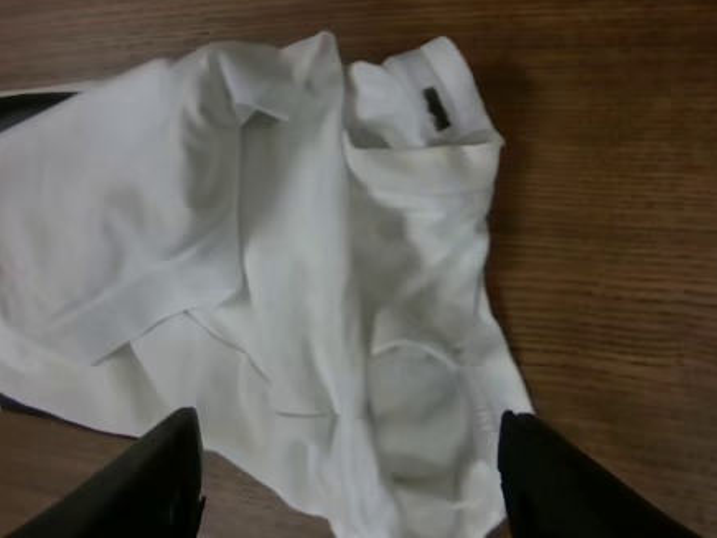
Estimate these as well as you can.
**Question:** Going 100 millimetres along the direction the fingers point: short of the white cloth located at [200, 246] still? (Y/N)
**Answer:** N

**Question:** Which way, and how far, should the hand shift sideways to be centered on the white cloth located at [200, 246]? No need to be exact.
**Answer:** Left: 5 centimetres

